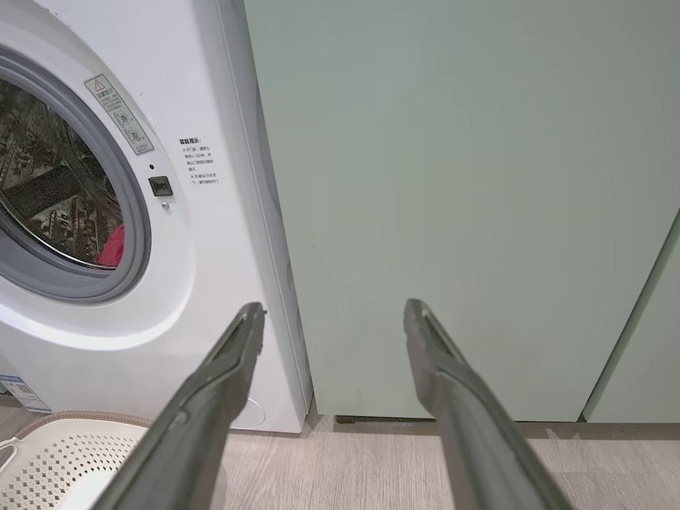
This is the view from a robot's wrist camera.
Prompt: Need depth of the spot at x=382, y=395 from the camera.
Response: It's roughly 54.2 cm from the lens.

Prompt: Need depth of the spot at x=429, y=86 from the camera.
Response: It's roughly 30.3 cm from the lens.

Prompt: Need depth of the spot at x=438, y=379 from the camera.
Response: It's roughly 7.6 cm from the lens.

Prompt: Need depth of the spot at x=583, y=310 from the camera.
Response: It's roughly 42.7 cm from the lens.

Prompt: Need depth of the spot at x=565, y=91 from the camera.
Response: It's roughly 29.8 cm from the lens.

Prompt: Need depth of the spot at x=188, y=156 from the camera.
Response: It's roughly 34.5 cm from the lens.

